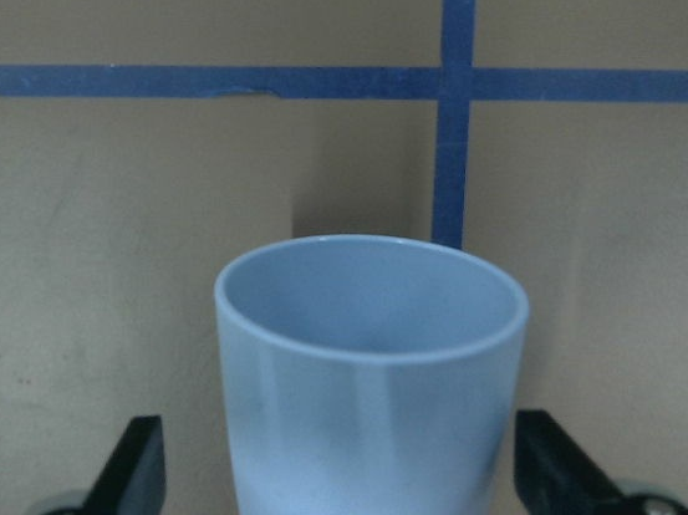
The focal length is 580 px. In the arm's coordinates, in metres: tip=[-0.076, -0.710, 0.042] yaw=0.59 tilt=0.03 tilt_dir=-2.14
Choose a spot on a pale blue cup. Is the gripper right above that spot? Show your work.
Pale blue cup: pixel (382, 409)
Where the gripper would land: (335, 426)
Offset right in the image ≈ 0.008 m
Offset up in the image ≈ 0.023 m
Image right, in the arm's axes = (cos(yaw), sin(yaw)) = (cos(0.59), sin(0.59)) = (0.831, 0.556)
Image up, in the arm's axes = (-sin(yaw), cos(yaw)) = (-0.556, 0.831)
Move = offset right · image right + offset up · image up = 0.008 · (0.831, 0.556) + 0.023 · (-0.556, 0.831) = (-0.006, 0.024) m
New position = tip + move = (-0.076, -0.710) + (-0.006, 0.024) = (-0.082, -0.686) m
Distance to move = √((-0.006)² + 0.024²) = 0.025 m
Lined up (within 0.02 m)? 0.025 ≥ 0.02, so no
